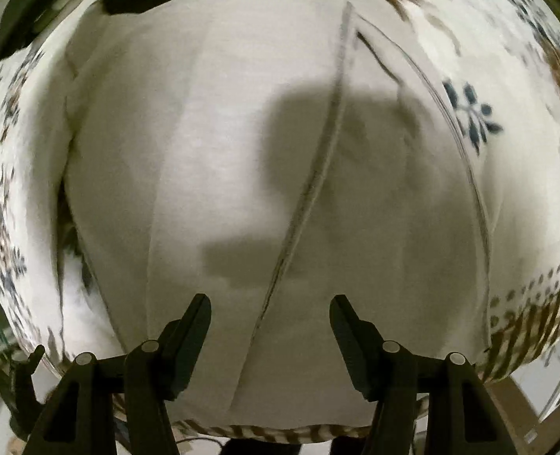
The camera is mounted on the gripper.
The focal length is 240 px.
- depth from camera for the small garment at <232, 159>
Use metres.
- About 0.106 metres
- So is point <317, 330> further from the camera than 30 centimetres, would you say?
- No
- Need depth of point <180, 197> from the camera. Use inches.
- About 4.3 inches
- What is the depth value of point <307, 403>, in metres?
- About 0.126 metres
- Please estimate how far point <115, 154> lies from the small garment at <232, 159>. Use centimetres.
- About 7.0 centimetres
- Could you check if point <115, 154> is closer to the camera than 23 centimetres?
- Yes
